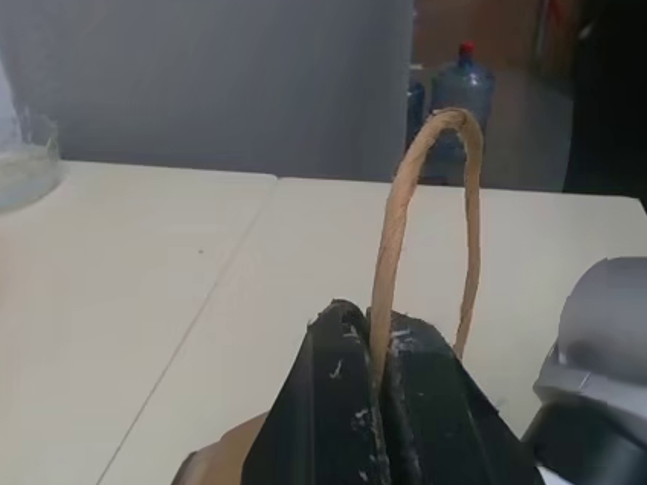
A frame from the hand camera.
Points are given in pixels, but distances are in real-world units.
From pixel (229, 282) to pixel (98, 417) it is 16cm.
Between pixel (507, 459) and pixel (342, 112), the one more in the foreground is pixel (507, 459).
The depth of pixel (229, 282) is 50cm.
